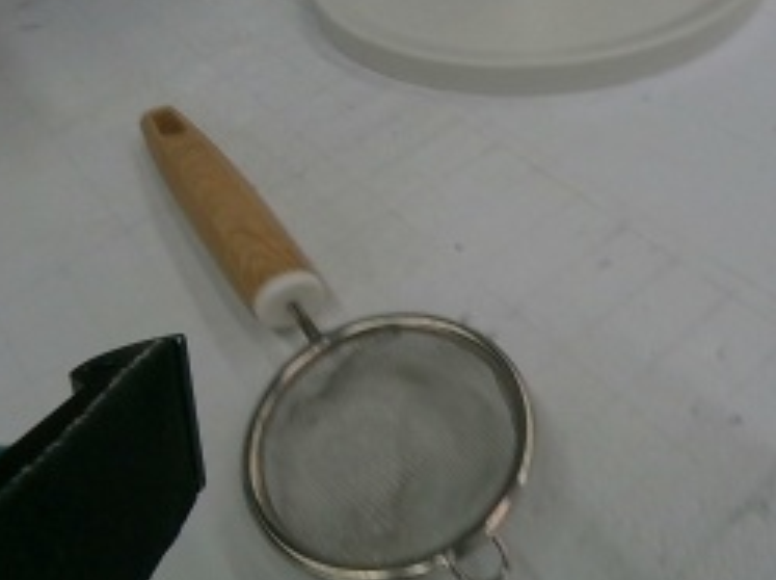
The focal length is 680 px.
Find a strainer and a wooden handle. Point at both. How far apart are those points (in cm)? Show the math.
Strainer: at (388, 450), depth ≈ 17.0 cm
Wooden handle: at (263, 263), depth ≈ 18.6 cm
Difference across the image ≈ 6.0 cm
Depth difference = 18.6 − 17.0 = 1.6 cm
Straight-line distance = √(difference across the image² + depth difference²) = √(6.0² + 1.6²) = 6.2 cm
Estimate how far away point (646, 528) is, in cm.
15.1
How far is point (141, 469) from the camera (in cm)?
7.4
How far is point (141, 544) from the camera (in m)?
0.073
